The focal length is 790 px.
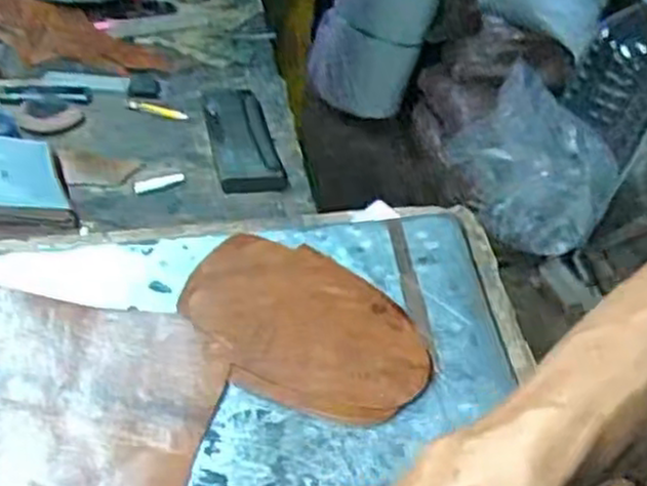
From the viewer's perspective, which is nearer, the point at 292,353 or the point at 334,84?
the point at 292,353

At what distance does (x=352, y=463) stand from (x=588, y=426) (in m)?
0.172

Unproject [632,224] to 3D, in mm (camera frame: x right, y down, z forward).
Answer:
(701, -43, 1806)

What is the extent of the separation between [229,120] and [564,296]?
1.251 m

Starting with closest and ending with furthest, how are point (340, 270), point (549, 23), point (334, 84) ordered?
point (340, 270) → point (549, 23) → point (334, 84)

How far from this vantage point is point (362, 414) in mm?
461

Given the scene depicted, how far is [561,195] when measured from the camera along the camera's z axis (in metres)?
1.731

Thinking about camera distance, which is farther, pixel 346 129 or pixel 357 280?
pixel 346 129

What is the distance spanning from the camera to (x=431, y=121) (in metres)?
2.164

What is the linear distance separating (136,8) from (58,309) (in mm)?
518

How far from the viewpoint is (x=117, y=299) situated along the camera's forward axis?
0.524 metres

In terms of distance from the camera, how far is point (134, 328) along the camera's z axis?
19.87 inches

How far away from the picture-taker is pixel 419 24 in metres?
2.273

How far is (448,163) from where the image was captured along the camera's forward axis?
1.800 metres

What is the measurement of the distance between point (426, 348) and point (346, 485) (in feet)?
0.344

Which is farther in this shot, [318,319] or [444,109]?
[444,109]

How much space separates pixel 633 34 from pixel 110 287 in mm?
1473

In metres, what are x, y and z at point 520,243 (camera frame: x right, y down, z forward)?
(0.439, 0.001, 1.771)

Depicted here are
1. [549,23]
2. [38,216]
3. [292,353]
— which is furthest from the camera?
[549,23]

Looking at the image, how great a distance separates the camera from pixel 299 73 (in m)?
2.117

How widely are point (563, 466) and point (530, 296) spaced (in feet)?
5.003

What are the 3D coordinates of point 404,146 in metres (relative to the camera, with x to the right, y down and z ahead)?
(0.223, -0.266, 2.174)

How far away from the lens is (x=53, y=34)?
85.7 centimetres
